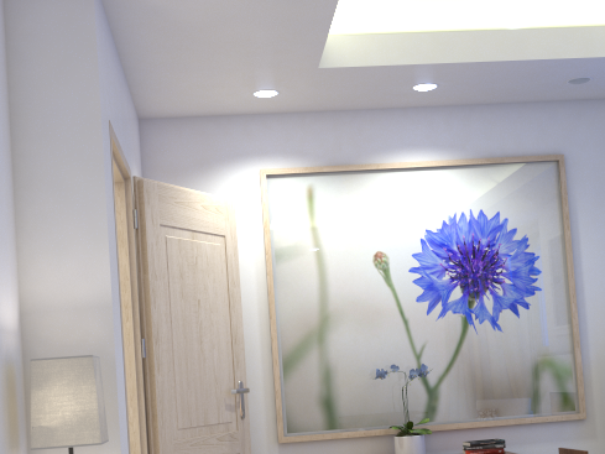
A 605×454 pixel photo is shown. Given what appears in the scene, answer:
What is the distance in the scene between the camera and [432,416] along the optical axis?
5.81m

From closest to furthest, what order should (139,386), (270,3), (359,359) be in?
(270,3)
(139,386)
(359,359)

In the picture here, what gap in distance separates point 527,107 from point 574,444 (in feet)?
6.17

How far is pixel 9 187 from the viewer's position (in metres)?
3.64

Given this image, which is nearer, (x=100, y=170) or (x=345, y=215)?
(x=100, y=170)

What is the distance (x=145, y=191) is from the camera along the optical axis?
16.4 ft

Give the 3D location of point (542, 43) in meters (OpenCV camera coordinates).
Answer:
(1.15, -0.87, 5.28)

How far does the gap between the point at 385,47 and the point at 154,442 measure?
2.12m

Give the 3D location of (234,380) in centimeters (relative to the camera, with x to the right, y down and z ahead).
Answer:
(-34, 78, 552)

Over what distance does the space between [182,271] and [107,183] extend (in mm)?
1429

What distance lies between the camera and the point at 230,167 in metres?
5.93

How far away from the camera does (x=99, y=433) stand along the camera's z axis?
10.8 feet

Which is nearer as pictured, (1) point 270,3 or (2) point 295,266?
(1) point 270,3

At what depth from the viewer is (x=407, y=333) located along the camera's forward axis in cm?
586

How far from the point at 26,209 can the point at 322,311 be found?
2.41 m

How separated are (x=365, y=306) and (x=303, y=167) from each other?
82cm

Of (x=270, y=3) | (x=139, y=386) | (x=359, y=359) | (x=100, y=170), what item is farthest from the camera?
(x=359, y=359)

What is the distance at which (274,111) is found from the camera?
595cm

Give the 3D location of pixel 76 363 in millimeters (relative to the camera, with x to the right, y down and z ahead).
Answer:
(-687, 415, 3341)

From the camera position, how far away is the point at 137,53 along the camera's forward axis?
15.7 ft

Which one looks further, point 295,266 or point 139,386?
point 295,266

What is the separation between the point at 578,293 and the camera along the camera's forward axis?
5970 millimetres

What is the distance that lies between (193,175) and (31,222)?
7.32ft
